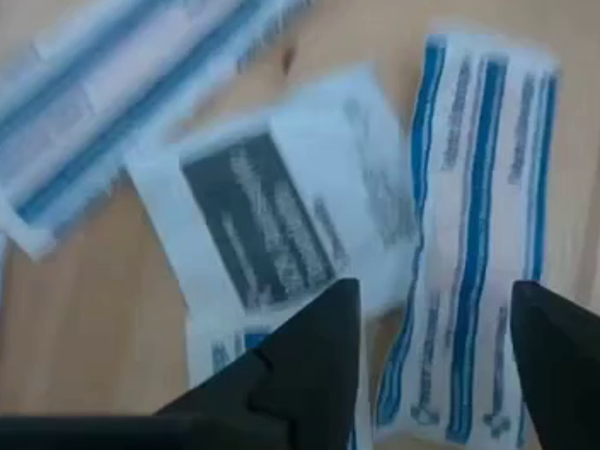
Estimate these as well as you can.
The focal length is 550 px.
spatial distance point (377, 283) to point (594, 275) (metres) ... 0.049
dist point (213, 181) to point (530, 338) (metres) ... 0.071
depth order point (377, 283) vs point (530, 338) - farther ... point (377, 283)
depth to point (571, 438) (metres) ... 0.075
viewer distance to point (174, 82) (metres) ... 0.124
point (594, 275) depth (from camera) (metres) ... 0.115
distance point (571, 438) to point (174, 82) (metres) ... 0.102
